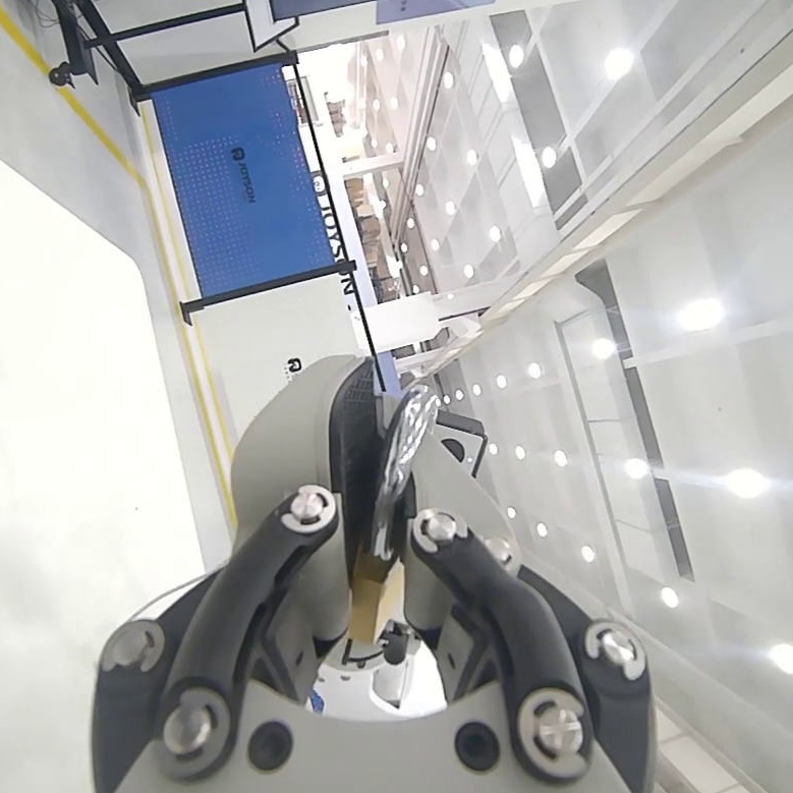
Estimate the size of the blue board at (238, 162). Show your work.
True size: about 127.4 cm
Endpoints: (217, 78), (268, 279)
Size in pixels = sqrt((268 - 217)^2 + (279 - 78)^2) = 207 px
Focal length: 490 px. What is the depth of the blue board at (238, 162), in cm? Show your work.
Depth = focal length * true size / size in pixels = 490 * 127.4 / 207 = 301.6 cm
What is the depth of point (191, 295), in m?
2.996
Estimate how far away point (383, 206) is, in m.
8.811
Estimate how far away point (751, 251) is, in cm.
472.0
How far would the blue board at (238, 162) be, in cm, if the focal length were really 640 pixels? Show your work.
Depth = focal length * true size / size in pixels = 640 * 127.4 / 207 = 393.9 cm
